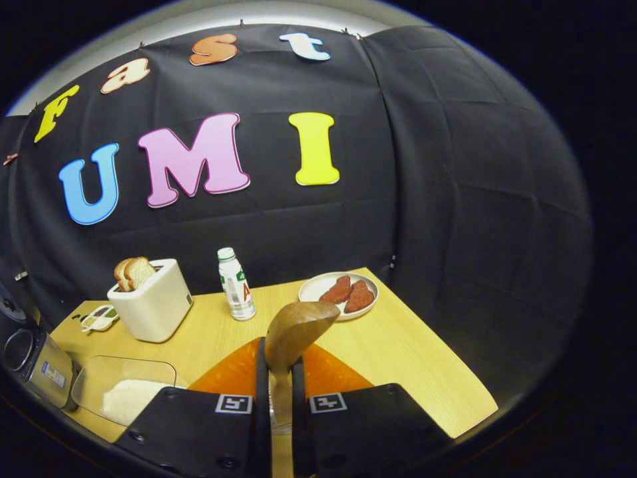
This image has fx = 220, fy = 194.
Tell me: point x=375, y=195 or point x=300, y=390, which is nearer the camera?
a) point x=375, y=195
b) point x=300, y=390
Answer:
b)
How far is it from point x=357, y=228 over to point x=375, y=195?
a) 19.7 inches
b) 6.8 inches
c) 11.6 inches
Answer:
b)
Find the depth of point x=256, y=133.
a) 13.1 inches
b) 24.5 inches
Answer:
b)
Need depth of point x=269, y=343 from the camera.
a) 8.2 inches
b) 3.9 inches
c) 5.7 inches
d) 2.7 inches
Answer:
b)
